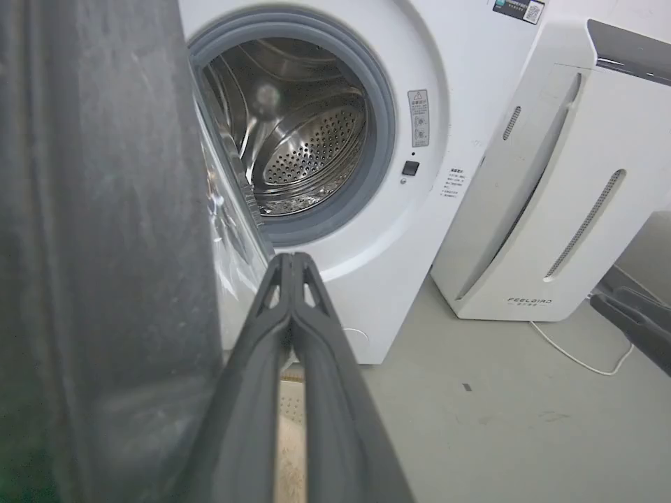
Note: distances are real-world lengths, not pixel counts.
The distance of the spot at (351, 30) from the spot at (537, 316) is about 38.6 in.
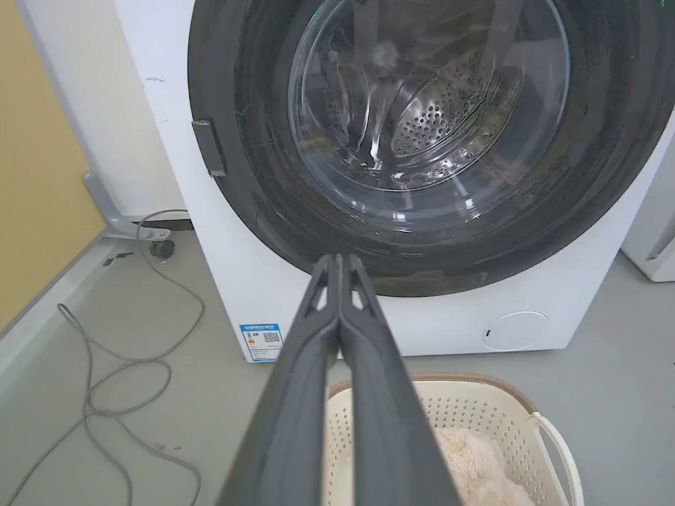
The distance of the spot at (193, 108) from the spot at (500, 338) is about 23.4 in.
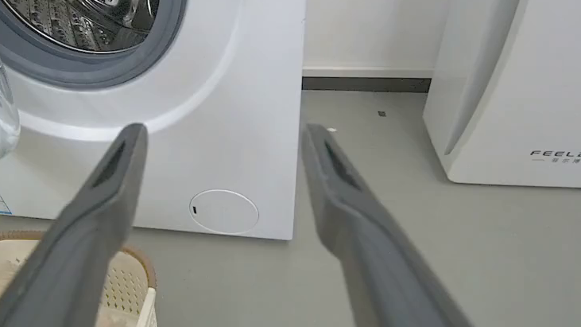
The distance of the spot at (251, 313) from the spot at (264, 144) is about 10.5 in.
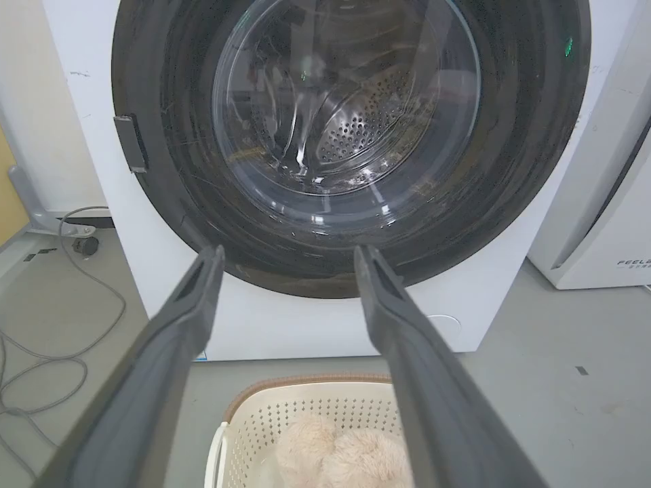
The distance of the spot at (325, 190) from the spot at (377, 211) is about 3.1 in.
